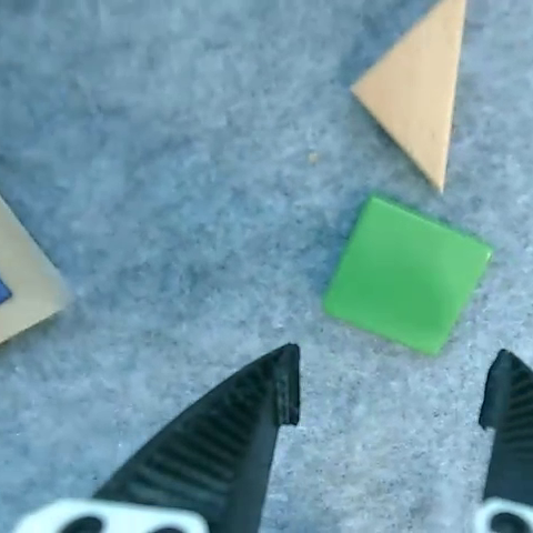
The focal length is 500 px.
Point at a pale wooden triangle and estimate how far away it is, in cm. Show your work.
Position in the image: (418, 88)
Endpoints: (354, 83), (454, 96)
Span in pixels = √((454 - 354)² + (96 - 83)²) = 101 px
Real span ≈ 2.3 cm
Distance = focal length × real span / span in pixels = 500 × 2.3 / 101 = 11.4 cm
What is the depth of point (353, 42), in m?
0.12
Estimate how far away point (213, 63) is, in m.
0.12
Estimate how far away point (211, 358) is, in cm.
15.1
